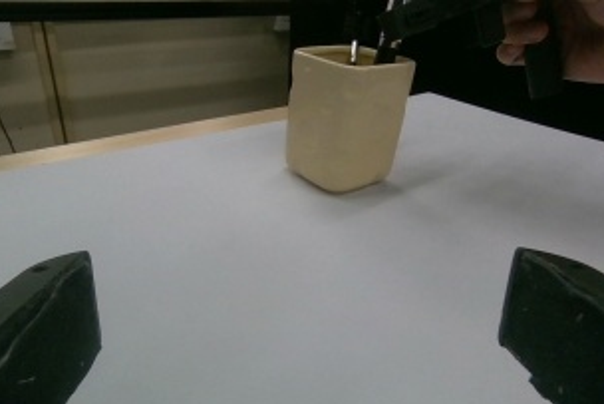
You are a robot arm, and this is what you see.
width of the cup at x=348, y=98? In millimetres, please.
around 94 millimetres
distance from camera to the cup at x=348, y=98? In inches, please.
around 12.9 inches
